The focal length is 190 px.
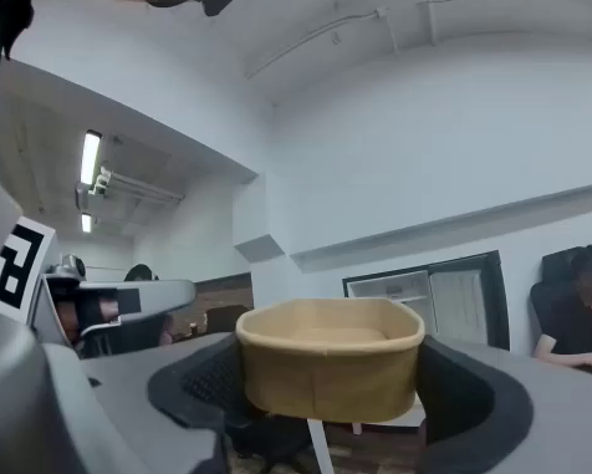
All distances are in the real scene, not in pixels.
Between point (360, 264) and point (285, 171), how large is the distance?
970 mm

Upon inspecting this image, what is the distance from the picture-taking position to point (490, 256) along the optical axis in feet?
0.81

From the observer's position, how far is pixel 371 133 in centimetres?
116.5

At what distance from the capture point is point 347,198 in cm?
119.1

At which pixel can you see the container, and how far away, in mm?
(330, 358), 58 mm

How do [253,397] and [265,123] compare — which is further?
[265,123]

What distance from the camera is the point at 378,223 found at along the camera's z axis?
41.09 inches

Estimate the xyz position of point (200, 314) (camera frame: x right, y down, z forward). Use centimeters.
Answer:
(-125.2, 96.2, 225.3)

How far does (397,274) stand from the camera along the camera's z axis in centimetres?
70.3

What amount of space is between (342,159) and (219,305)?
194.1 cm

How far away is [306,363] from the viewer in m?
0.06

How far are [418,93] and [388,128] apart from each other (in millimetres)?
391

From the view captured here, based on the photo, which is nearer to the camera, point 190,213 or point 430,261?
point 430,261

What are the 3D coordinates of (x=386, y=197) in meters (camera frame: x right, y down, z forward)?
(0.537, -0.250, 1.041)

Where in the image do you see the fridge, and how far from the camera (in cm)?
(433,295), 54.0 cm

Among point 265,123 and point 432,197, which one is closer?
point 432,197

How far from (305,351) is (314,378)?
0.01 m

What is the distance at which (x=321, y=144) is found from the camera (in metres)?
1.39

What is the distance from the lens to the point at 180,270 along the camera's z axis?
2508mm
